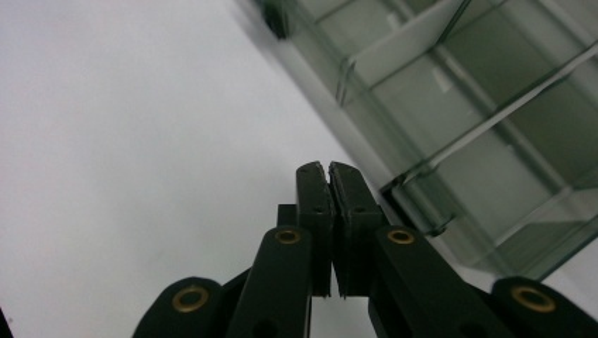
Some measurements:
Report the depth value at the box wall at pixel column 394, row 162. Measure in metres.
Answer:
roughly 0.130 m
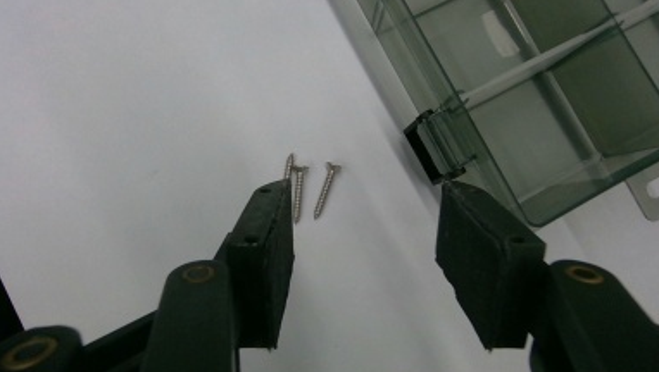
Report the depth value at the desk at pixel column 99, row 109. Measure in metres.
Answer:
roughly 0.161 m
